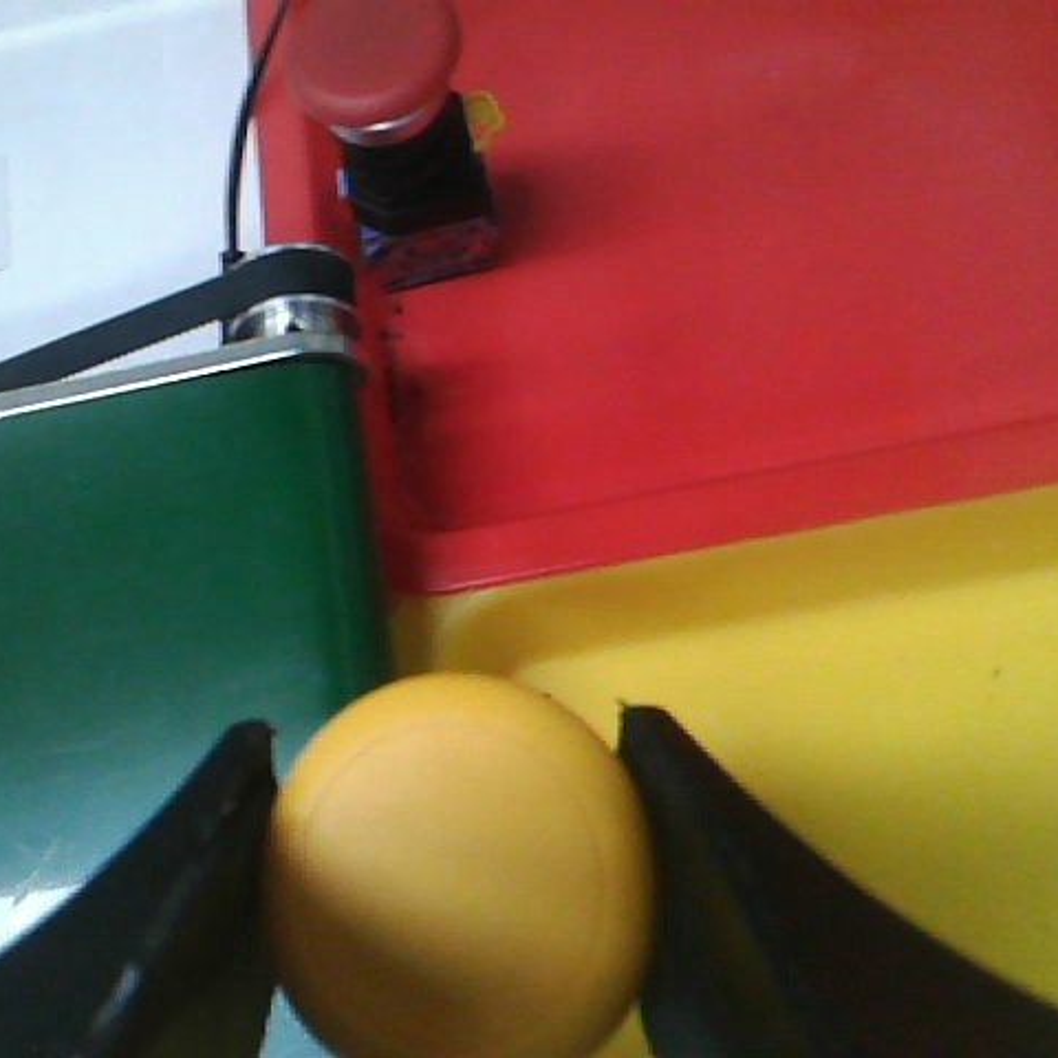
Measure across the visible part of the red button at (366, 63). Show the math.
Real span ~ 3.6 cm
Edge pixels: (289, 63), (455, 63)
Span in the image = 455 - 289 = 166 px
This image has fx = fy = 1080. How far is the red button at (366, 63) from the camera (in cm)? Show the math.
Depth = focal length * real span / span in the image = 1080 * 3.6 / 166 = 23.4 cm
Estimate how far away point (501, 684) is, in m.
0.106
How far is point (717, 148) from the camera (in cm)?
30.1
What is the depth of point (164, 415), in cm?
21.5
